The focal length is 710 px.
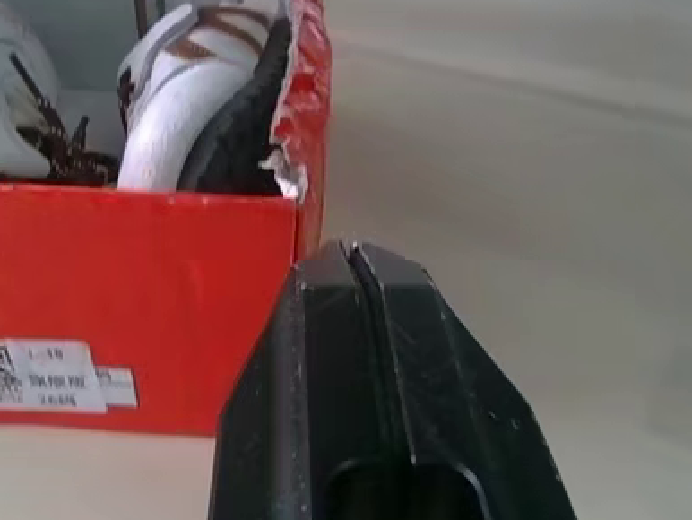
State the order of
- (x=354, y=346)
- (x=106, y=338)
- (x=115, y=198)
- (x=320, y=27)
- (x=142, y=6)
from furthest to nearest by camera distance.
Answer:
(x=142, y=6)
(x=320, y=27)
(x=106, y=338)
(x=115, y=198)
(x=354, y=346)

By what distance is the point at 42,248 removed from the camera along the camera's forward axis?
14.2 centimetres

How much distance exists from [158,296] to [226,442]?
0.091 m

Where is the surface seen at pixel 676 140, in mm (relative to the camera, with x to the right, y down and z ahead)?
(142, -52, 313)

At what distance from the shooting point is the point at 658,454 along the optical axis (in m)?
0.195

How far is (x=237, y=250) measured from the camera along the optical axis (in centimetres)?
14.5

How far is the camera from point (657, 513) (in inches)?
7.15

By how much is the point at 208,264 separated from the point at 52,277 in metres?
0.034

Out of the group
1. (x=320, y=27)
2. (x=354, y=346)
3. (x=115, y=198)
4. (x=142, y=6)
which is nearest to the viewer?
(x=354, y=346)

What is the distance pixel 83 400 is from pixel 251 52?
10.9 centimetres

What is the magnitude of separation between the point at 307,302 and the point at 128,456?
124 mm

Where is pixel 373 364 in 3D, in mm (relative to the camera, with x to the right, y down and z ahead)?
(2, 10, 68)

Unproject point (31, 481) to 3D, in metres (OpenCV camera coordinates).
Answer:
(-0.078, 0.055, 0.169)

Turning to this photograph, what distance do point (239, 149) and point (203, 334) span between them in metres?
0.047

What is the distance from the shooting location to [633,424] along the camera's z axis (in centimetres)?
20.2

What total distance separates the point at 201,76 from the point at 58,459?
0.351 feet

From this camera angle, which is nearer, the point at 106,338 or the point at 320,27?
the point at 106,338

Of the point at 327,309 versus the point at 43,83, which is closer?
the point at 327,309

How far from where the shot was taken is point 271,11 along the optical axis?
23.7cm

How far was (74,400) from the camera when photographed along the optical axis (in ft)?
0.570

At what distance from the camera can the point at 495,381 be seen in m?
0.069

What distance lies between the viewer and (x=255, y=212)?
0.454 ft

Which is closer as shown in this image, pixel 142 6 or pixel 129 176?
pixel 129 176
